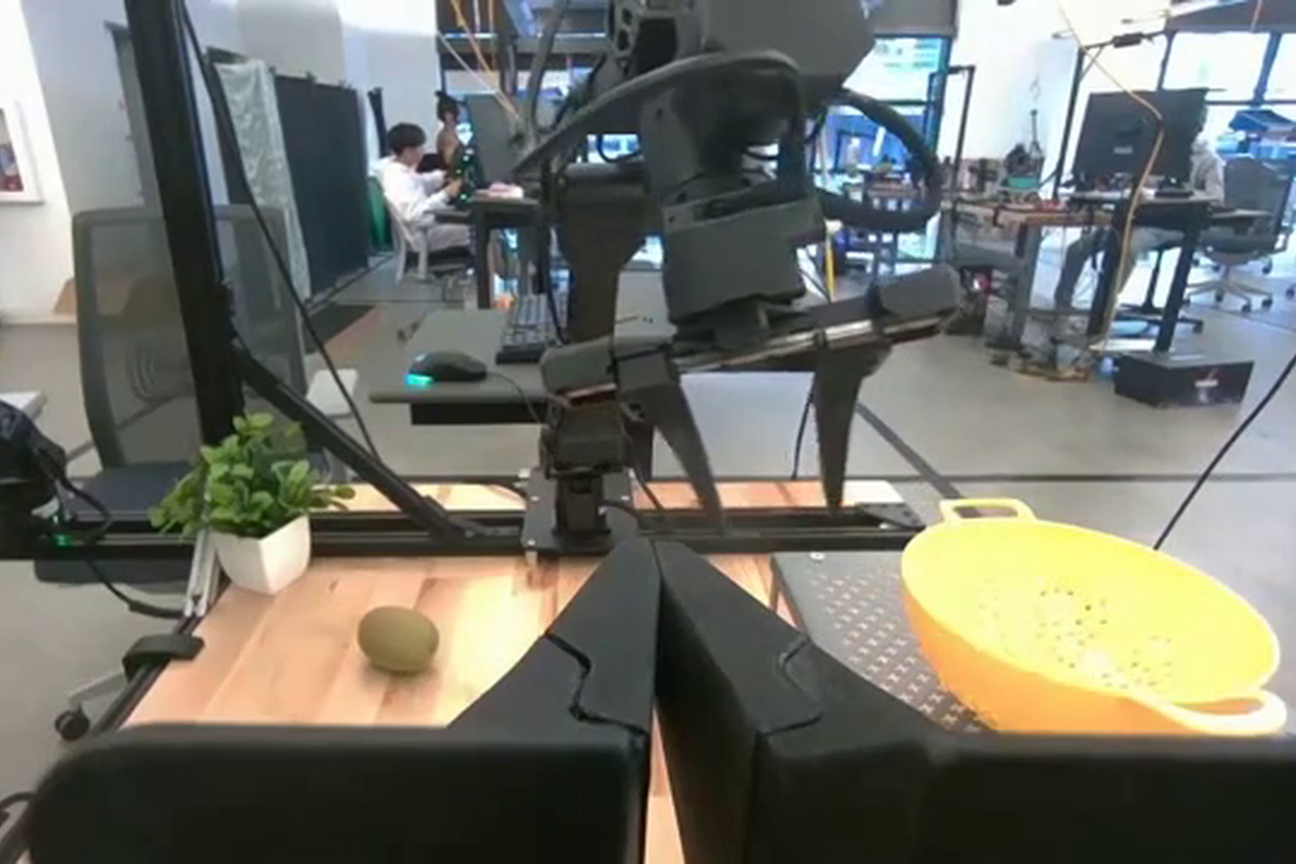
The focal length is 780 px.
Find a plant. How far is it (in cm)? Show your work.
Pixel: (246, 490)
Edges: (202, 451), (272, 530)
Apparent span = √((272 − 202)² + (530 − 451)²) = 106 px
True span ≈ 9.8 cm
Distance from the camera = focal length × true span ÷ apparent span = 780 × 9.8 ÷ 106 = 72.1 cm
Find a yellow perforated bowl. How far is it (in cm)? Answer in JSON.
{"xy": [1083, 637], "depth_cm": 41.7}
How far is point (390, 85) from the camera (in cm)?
577.8
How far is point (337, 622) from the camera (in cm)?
73.5
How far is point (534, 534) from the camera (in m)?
0.851
